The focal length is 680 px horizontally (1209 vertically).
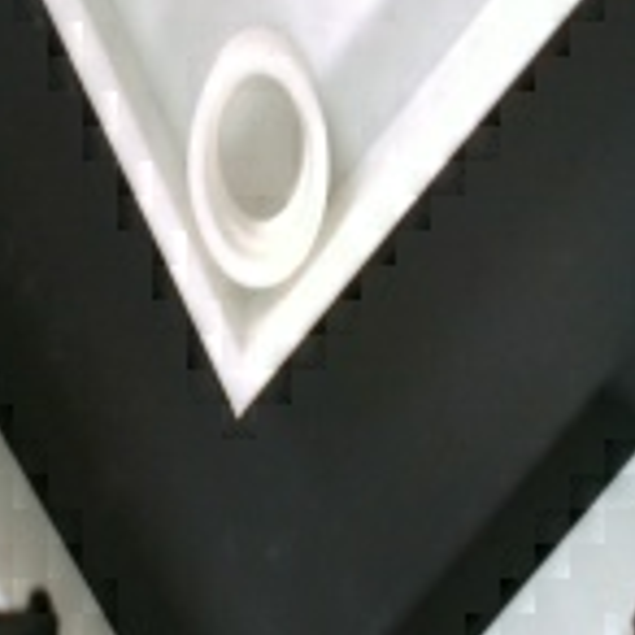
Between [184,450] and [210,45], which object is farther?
[184,450]

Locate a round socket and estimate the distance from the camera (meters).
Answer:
(263, 154), 0.175 meters

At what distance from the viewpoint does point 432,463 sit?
202 millimetres

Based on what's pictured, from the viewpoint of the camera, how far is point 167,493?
199 mm

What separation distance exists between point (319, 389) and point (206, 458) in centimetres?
3.5

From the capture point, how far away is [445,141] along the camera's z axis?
6.01 inches

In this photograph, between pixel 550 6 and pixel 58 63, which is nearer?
pixel 550 6

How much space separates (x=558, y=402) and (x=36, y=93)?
0.15 m

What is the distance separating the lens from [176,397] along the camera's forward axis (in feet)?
0.64

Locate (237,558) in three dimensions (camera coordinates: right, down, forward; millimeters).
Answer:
(-24, 40, 204)

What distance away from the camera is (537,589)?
0.672ft

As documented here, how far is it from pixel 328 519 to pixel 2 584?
0.290ft

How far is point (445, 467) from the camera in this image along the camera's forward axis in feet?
0.66

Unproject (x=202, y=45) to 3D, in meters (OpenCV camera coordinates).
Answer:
(-0.029, -0.038, 0.171)

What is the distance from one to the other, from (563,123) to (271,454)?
0.10 meters

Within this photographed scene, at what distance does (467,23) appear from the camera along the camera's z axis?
17.4cm

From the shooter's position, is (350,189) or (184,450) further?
(184,450)

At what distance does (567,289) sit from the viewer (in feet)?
0.64
